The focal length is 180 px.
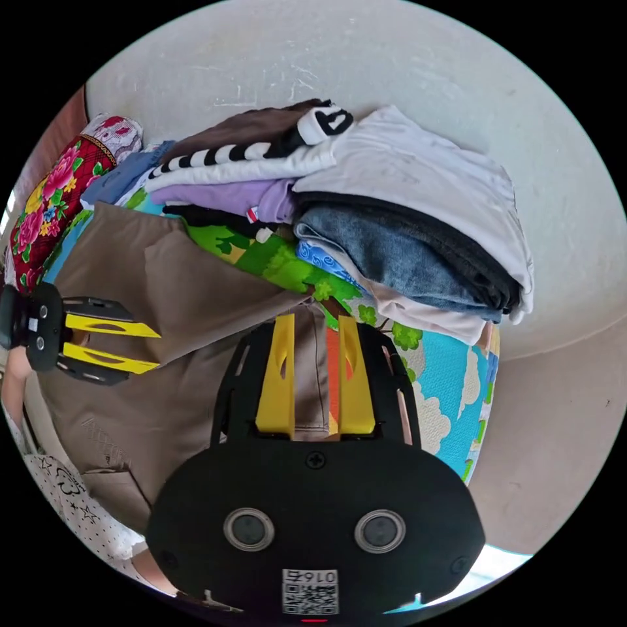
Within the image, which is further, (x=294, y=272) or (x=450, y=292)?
(x=294, y=272)

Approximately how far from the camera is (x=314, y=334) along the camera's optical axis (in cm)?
26.7

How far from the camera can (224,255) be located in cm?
30.9

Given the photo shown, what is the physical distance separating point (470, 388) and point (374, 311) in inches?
10.55

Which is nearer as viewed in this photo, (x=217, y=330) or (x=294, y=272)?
(x=217, y=330)

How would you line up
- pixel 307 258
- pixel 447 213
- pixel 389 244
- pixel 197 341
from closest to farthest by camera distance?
1. pixel 447 213
2. pixel 389 244
3. pixel 197 341
4. pixel 307 258

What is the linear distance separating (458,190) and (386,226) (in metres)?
0.120

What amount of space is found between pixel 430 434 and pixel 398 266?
0.945 feet

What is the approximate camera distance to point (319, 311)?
11.37 inches

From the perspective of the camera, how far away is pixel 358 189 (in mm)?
176

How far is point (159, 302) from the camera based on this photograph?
24.9cm

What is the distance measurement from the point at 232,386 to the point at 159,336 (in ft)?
0.884

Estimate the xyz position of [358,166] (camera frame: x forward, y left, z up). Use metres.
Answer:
(0.183, -0.056, 0.193)

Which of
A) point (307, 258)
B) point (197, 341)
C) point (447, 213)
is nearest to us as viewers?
point (447, 213)

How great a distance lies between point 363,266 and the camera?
0.206m

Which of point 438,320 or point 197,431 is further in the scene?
point 438,320

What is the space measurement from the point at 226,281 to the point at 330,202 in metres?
0.199

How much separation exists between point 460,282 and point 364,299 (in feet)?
0.544

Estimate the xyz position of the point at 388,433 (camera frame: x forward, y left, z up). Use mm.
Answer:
(56, -27, -42)

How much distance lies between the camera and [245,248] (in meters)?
0.321

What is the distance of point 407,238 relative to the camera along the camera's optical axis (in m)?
0.205

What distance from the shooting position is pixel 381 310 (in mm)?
263

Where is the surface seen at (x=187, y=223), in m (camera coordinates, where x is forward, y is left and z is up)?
(0.314, 0.281, 0.209)
